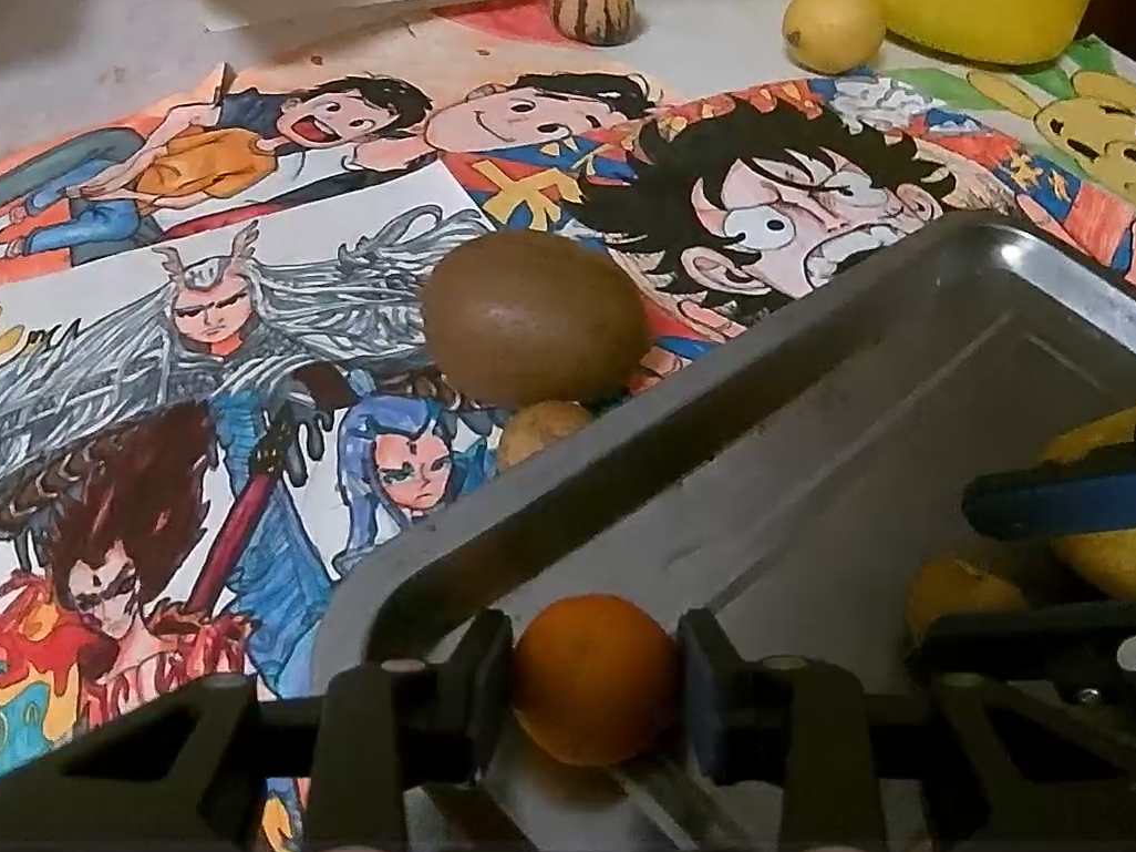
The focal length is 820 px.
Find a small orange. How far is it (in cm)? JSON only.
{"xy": [595, 669], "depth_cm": 14.7}
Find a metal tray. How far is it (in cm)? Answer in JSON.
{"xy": [780, 490], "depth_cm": 21.5}
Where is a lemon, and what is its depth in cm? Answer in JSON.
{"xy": [835, 24], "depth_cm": 40.6}
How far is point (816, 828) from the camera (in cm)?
6.6
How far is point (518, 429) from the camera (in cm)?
21.2
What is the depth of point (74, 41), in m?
0.337
